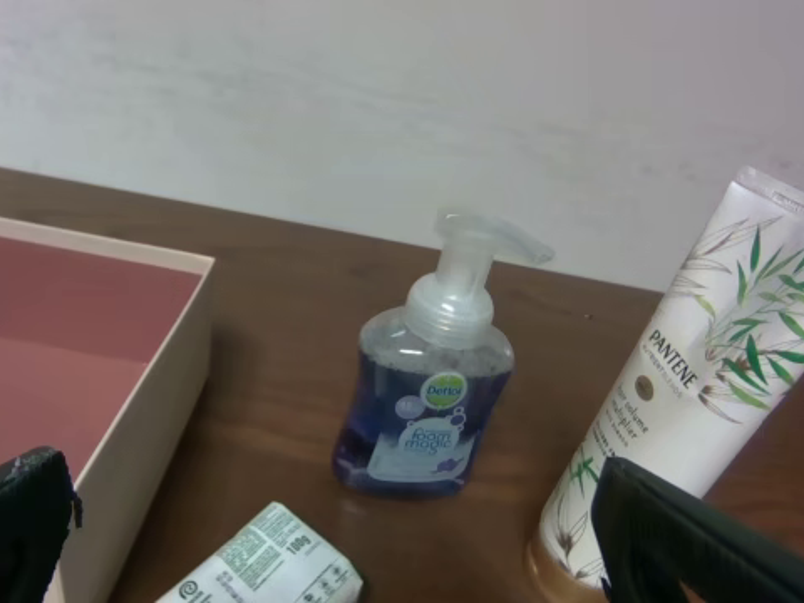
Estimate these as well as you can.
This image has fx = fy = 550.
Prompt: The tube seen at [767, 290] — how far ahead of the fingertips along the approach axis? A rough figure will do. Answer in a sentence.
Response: Counting only the direction the gripper points, the tube seen at [767, 290] is ahead of the jaw tips by 0.09 meters.

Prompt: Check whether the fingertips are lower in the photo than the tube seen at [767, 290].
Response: Yes.

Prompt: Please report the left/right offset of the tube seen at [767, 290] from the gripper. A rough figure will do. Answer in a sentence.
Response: The lateral move that lines the hand up with the tube seen at [767, 290] is 0.15 meters right.

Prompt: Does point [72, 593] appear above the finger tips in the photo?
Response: No.

